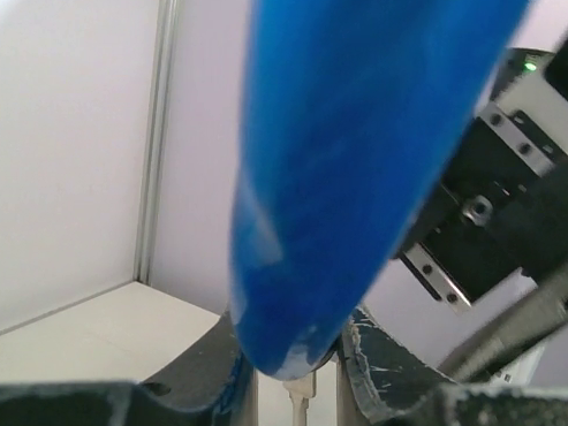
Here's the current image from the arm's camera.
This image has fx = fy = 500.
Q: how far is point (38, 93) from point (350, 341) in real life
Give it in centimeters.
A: 86.6 cm.
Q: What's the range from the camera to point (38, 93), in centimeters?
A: 82.8 cm.
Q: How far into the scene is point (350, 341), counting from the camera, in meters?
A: 0.097 m.
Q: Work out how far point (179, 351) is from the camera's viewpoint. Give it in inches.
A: 34.7 in.
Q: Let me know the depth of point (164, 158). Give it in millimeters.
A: 1102 mm.
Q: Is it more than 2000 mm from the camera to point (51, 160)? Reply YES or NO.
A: NO.
